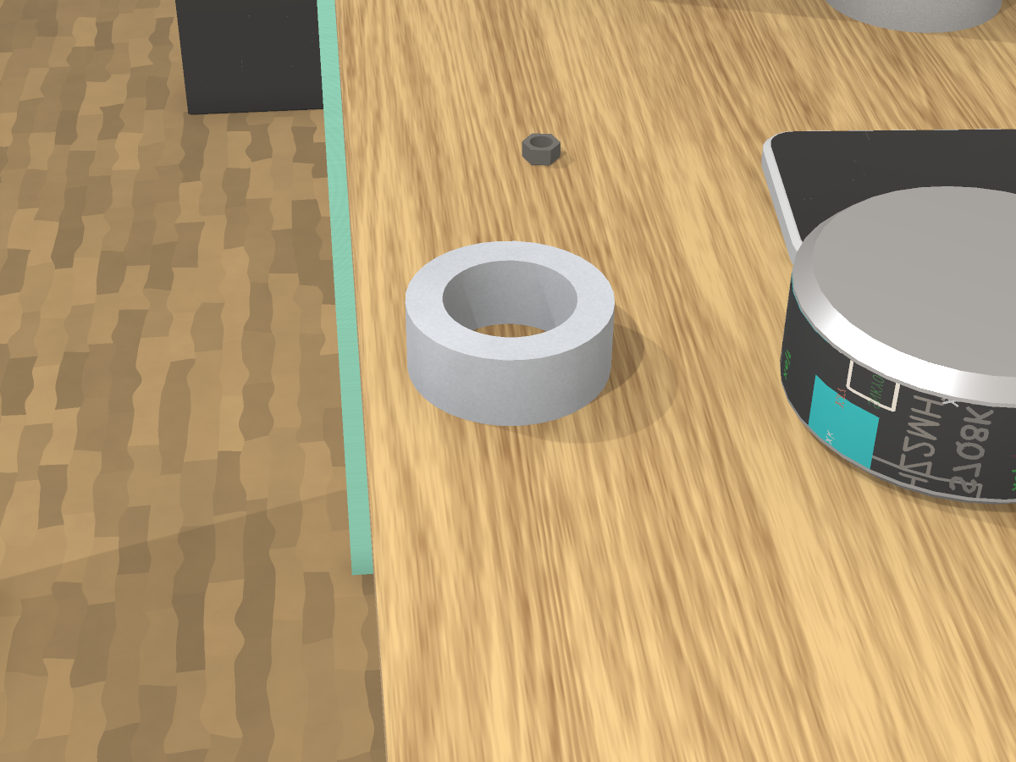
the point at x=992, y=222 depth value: 40.6 cm.
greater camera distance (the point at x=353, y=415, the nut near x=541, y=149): The point at x=353, y=415.
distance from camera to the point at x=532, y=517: 37.4 cm.
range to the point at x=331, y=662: 161.2 cm.
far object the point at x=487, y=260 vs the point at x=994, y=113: The point at x=994, y=113.
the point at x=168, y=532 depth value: 175.3 cm.
